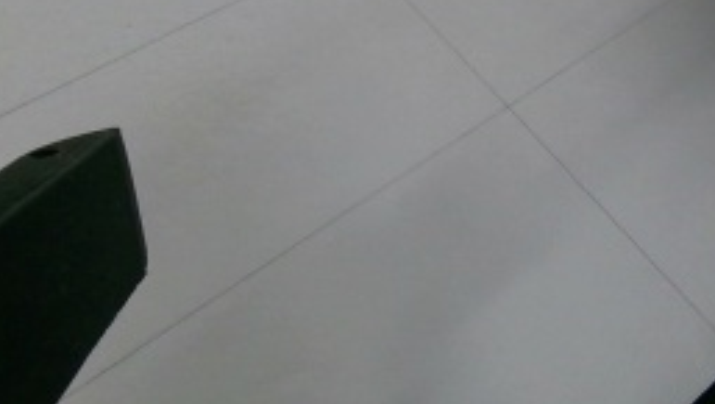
Input: Report the depth value at the spot at pixel (x=90, y=82).
(A) 0.329 m
(B) 0.799 m
(C) 0.212 m
(D) 0.513 m
Output: (C)
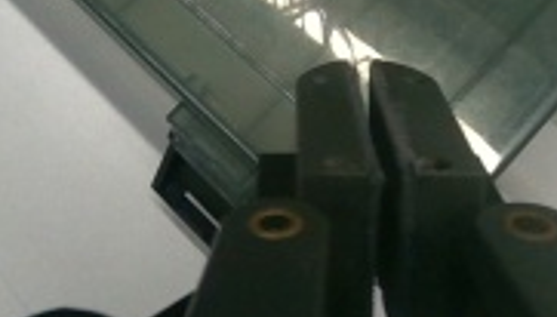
Input: Report the depth value at the spot at pixel (x=272, y=50).
(A) 0.068 m
(B) 0.127 m
Output: (B)
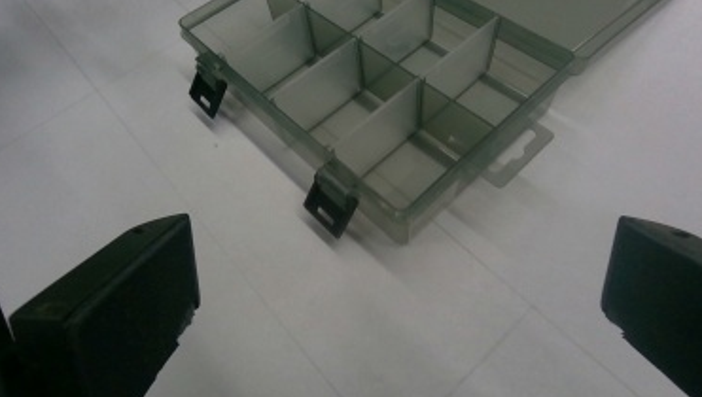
Input: Report the depth value at the spot at pixel (x=337, y=199).
(A) 0.109 m
(B) 0.201 m
Output: (B)
